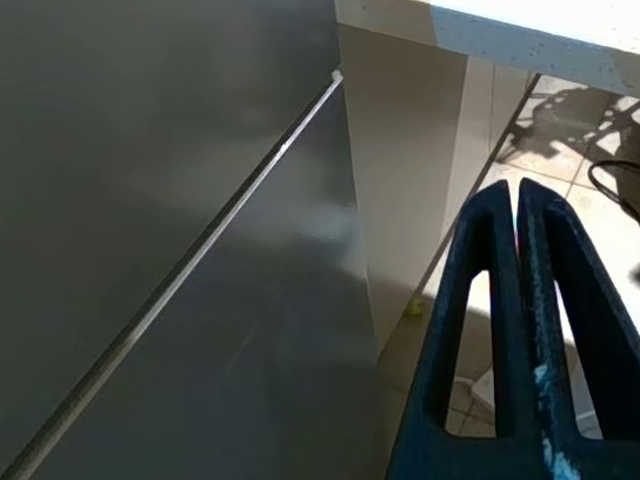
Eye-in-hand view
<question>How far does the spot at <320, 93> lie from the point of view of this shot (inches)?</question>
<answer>21.0 in.</answer>
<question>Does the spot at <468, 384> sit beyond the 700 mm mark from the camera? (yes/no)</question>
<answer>Yes.</answer>
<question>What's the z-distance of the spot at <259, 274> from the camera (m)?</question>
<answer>0.540 m.</answer>
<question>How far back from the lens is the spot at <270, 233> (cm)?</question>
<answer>53.6 cm.</answer>
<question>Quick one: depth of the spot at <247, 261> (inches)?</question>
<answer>20.6 in.</answer>
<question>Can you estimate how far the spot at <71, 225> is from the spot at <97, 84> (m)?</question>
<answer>0.066 m.</answer>
